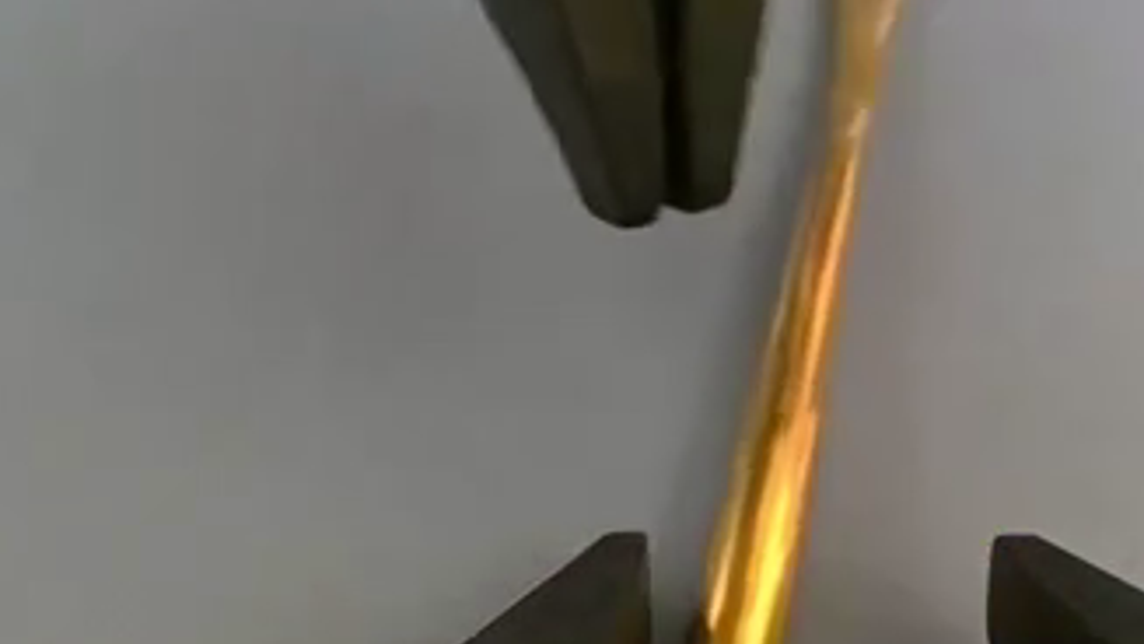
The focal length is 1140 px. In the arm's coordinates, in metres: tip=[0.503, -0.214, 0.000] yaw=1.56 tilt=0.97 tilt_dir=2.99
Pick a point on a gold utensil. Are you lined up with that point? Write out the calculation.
Gold utensil: at (792, 407)
Going straight down, the gripper lands at: (809, 587)
Offset right in the image ≈ -0.001 m
Offset up in the image ≈ 0.019 m
Image right, in the arm's axes = (cos(yaw), sin(yaw)) = (cos(1.56), sin(1.56)) = (0.011, 1.000)
Image up, in the arm's axes = (-sin(yaw), cos(yaw)) = (-1.000, 0.011)
Move = offset right × image right + offset up × image up = -0.001 × (0.011, 1.000) + 0.019 × (-1.000, 0.011) = (-0.019, -0.001) m
Goal = tip + move = (0.503, -0.214) + (-0.019, -0.001) = (0.484, -0.215) m
Length of the move = √((-0.019)² + (-0.001)²) = 0.019 m
Lined up (within 0.02 m)? 0.019 < 0.02, so yes
